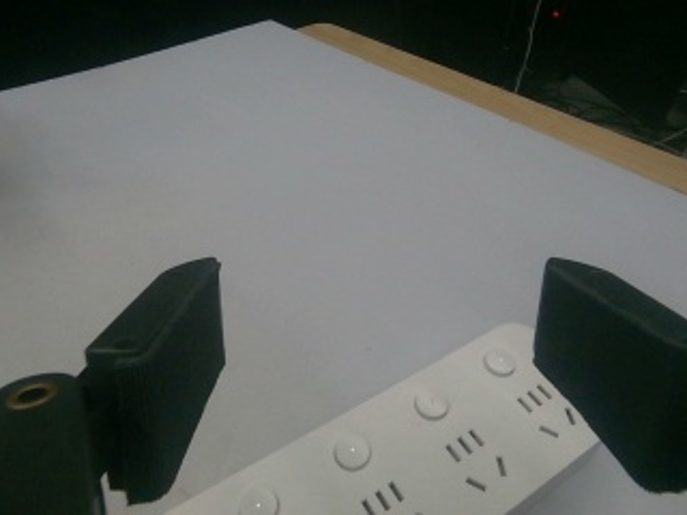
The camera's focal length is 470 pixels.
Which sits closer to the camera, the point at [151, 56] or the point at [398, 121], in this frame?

The point at [398, 121].

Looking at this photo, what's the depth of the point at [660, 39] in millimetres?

1366 millimetres.

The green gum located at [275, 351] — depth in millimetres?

No green gum visible.

